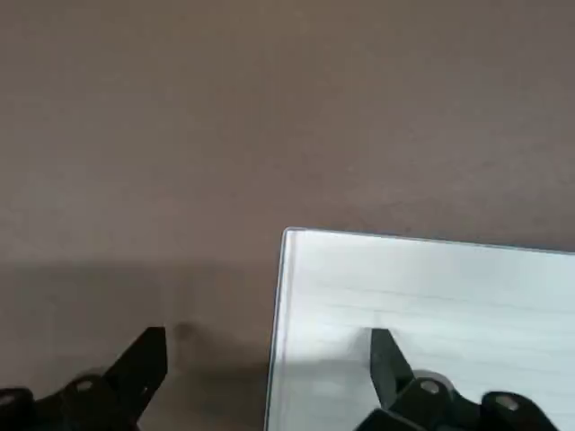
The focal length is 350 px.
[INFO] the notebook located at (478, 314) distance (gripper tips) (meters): 0.089
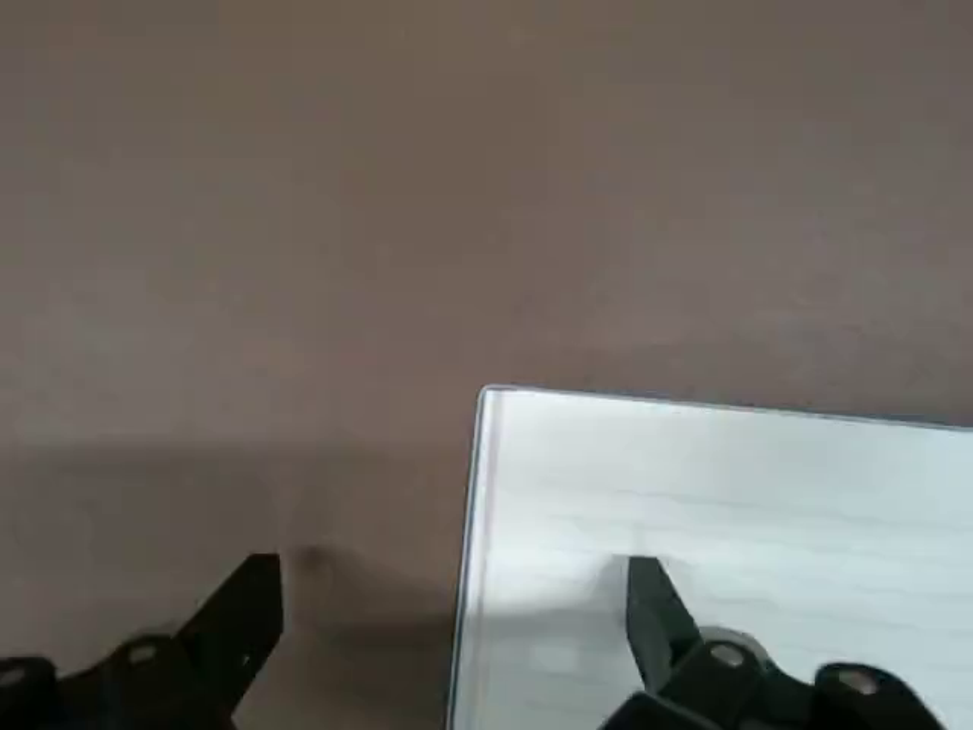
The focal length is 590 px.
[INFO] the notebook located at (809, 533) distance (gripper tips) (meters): 0.089
